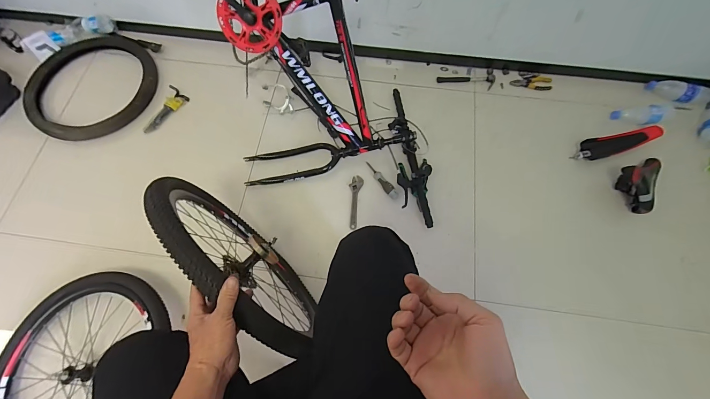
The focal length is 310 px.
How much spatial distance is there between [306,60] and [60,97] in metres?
0.97

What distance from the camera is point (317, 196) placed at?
103.9 centimetres

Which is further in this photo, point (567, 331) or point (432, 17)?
point (567, 331)

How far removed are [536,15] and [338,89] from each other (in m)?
0.69

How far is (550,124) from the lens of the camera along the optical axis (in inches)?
44.68

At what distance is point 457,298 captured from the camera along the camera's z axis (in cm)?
31.1

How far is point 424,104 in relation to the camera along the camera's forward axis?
1161 mm

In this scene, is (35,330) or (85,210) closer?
(35,330)

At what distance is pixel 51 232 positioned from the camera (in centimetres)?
106.1

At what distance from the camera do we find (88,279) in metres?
0.93

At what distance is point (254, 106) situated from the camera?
117.1cm

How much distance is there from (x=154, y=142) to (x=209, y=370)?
1026mm

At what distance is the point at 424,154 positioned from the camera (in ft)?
3.54

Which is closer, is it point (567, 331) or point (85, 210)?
point (85, 210)

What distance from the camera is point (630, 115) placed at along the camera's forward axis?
103.4 cm

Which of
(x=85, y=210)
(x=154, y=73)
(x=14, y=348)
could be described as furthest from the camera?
(x=154, y=73)

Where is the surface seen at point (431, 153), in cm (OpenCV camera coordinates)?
(26.6, -16.0, 107.9)

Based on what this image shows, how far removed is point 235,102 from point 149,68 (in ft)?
1.23

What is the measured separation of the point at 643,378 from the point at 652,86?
3.324ft

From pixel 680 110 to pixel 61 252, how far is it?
85.76 inches

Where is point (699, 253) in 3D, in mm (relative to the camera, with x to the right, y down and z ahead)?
(1078, 170, 969)

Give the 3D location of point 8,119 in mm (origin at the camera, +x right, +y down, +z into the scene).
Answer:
(-1288, -299, 1150)

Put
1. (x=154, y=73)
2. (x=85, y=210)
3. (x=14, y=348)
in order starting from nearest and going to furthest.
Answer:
(x=14, y=348) → (x=85, y=210) → (x=154, y=73)
